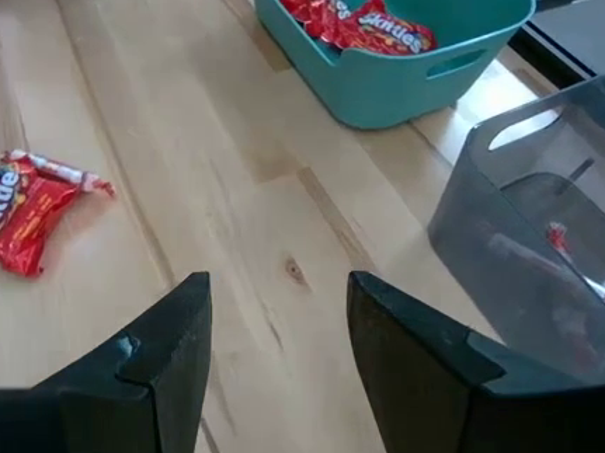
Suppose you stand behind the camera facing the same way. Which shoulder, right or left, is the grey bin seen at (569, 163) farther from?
Left.

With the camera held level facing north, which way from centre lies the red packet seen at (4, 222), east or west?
West.

